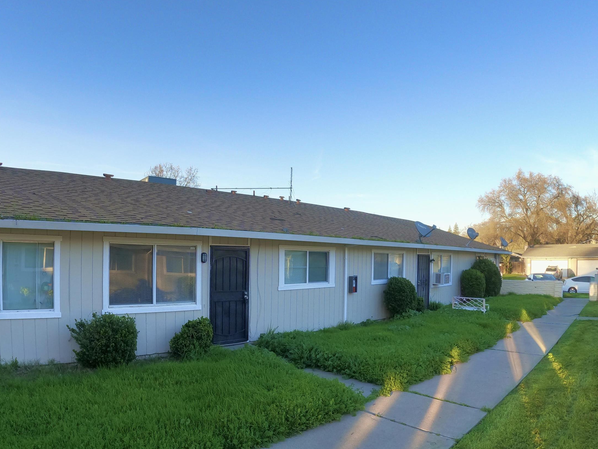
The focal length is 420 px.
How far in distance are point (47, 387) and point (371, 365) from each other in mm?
4761

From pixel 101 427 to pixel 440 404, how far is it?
430 centimetres

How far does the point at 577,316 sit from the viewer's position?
1537cm

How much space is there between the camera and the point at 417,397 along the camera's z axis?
6041mm

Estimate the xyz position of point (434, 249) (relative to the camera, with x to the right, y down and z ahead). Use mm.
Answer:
(4766, 929, 15414)

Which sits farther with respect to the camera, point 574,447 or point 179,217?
point 179,217

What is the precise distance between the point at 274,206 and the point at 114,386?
876 cm

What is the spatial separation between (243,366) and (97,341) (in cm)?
227

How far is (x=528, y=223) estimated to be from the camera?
51946 mm

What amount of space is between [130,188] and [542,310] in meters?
15.2

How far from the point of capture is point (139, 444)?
148 inches

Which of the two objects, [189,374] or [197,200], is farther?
[197,200]

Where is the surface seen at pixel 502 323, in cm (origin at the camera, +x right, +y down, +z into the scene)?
(558, 278, 1204)

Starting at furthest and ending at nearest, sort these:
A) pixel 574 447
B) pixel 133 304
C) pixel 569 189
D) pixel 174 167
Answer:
pixel 569 189 → pixel 174 167 → pixel 133 304 → pixel 574 447

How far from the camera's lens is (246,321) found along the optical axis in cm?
885

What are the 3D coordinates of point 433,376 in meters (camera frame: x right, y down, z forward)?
(2.24, 2.57, 7.18)

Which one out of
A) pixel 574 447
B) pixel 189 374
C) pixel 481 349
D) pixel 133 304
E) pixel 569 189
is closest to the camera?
pixel 574 447

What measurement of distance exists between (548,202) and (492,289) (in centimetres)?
3674

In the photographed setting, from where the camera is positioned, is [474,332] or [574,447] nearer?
[574,447]

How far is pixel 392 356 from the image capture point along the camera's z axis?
7.36 meters

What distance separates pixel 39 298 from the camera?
6.53 metres

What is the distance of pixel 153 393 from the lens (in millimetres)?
5069

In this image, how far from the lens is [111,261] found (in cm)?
713
